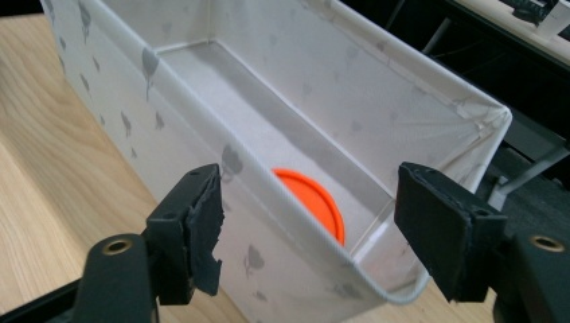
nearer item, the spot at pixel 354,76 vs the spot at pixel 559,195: The spot at pixel 354,76
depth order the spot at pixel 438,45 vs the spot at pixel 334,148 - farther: The spot at pixel 438,45
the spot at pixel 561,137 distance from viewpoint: 1.292 meters
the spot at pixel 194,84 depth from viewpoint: 0.480 meters
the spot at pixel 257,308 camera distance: 0.261 meters
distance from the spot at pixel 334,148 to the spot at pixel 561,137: 1.415 meters
